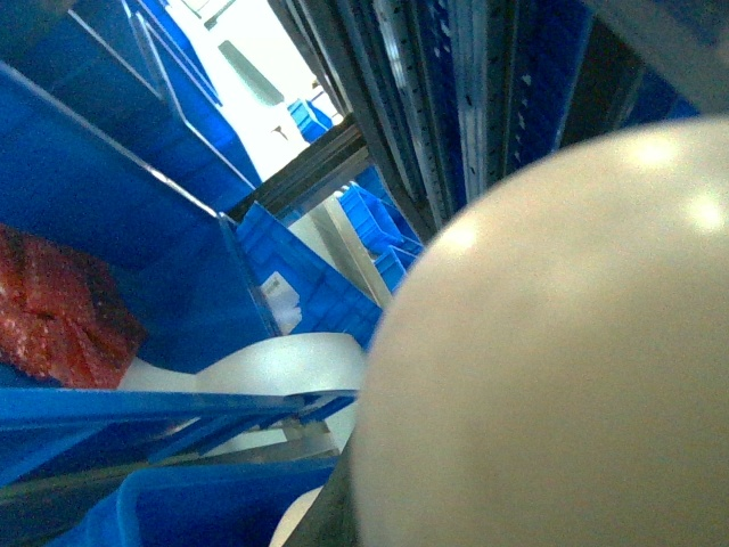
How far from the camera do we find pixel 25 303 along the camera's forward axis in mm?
463

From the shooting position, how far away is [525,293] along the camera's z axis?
0.061 m

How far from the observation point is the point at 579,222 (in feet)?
0.200

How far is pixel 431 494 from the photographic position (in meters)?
0.061

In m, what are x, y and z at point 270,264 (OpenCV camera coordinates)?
(-0.178, -0.030, 0.771)

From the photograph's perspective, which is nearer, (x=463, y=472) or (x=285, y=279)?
(x=463, y=472)

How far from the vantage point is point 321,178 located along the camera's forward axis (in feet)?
3.088

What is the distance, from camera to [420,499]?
0.062 metres

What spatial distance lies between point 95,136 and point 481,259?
57.0 cm

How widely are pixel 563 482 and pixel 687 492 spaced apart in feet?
0.041

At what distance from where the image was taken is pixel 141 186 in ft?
1.964

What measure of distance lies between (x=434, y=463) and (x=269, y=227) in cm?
73.9

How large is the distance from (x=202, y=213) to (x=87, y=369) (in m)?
0.307

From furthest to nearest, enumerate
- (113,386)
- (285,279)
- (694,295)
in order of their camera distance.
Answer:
(285,279) → (113,386) → (694,295)

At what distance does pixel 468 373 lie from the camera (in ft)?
0.199

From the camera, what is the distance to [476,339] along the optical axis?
0.061 metres

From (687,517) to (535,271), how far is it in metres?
0.032

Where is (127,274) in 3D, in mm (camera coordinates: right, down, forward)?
(-390, -13, 711)

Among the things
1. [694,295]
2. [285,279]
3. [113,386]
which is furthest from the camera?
[285,279]

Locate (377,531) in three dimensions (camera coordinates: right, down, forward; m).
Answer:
(0.000, 0.037, 0.067)

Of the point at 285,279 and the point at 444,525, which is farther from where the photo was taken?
the point at 285,279

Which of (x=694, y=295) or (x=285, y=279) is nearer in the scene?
(x=694, y=295)
